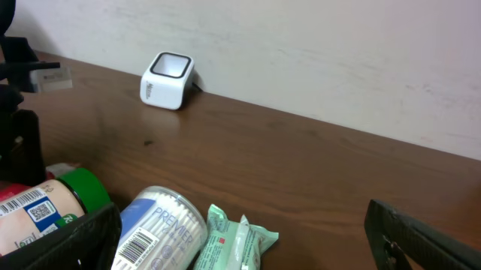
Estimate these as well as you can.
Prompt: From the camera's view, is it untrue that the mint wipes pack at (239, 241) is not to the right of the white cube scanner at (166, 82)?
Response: Yes.

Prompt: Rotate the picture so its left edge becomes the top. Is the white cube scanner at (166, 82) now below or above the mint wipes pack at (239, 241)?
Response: Above.

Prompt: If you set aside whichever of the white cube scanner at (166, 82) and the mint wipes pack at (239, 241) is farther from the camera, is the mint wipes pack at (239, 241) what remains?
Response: Yes.

